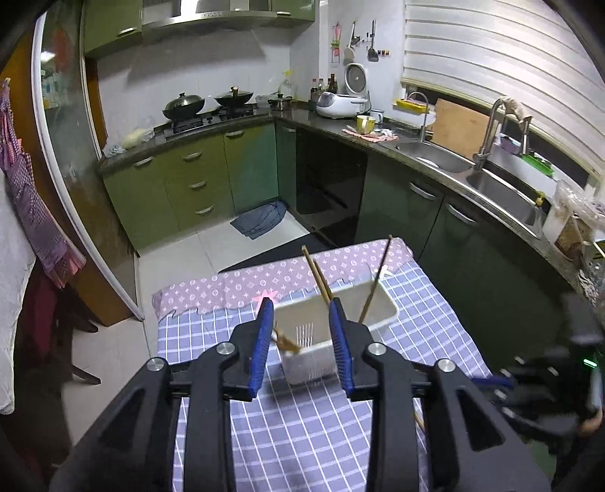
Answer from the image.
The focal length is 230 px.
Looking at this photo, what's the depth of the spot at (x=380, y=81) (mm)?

Approximately 1238 millimeters.

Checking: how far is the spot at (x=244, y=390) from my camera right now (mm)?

Close to 64 millimeters.

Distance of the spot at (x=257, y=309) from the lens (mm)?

The camera is 438 millimeters from the spot at (x=257, y=309).

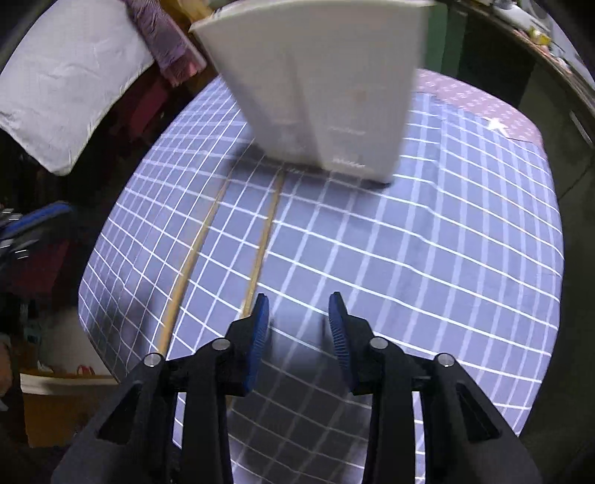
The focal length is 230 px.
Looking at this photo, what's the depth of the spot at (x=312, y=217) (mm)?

Approximately 197 millimeters.

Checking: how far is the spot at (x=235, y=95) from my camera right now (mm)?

Close to 149 millimeters.

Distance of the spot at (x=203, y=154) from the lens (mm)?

The camera is 263 millimeters from the spot at (x=203, y=154).

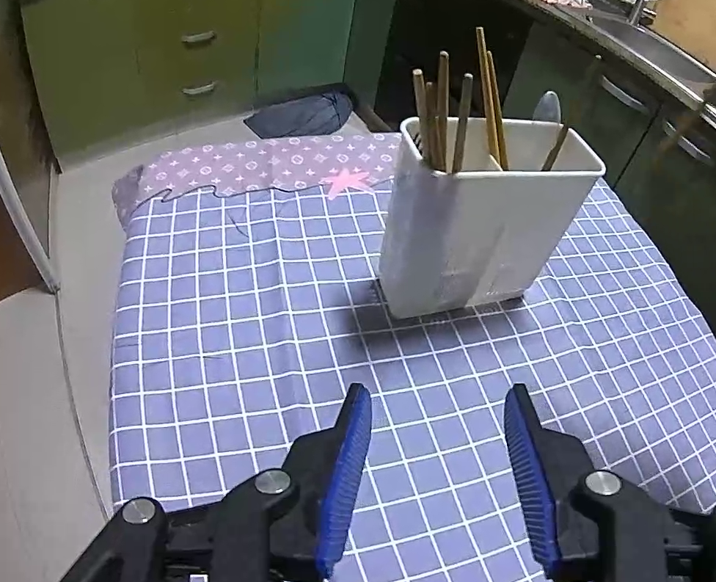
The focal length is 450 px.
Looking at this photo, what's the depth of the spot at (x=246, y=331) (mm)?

Approximately 365 millimeters.

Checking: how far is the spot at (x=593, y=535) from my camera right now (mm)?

Close to 63 millimeters.

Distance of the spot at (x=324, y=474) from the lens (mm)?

The camera is 87 millimeters from the spot at (x=324, y=474).

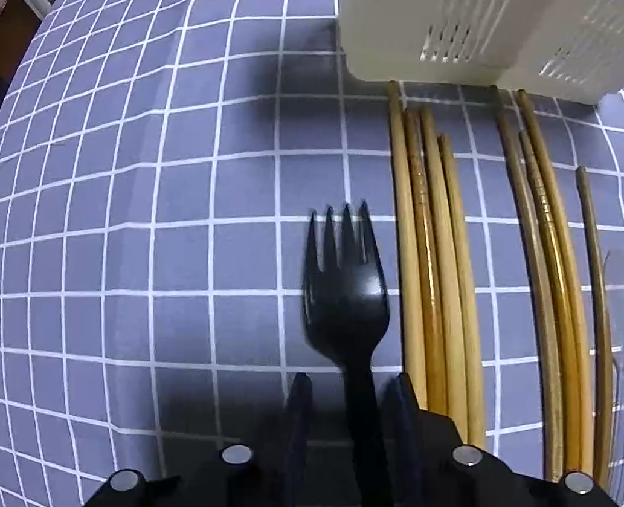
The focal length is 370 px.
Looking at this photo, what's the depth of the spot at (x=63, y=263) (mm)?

Approximately 148 millimeters.

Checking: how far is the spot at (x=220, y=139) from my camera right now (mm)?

Close to 153 millimeters.

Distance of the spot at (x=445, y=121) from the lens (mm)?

The camera is 147 millimeters from the spot at (x=445, y=121).

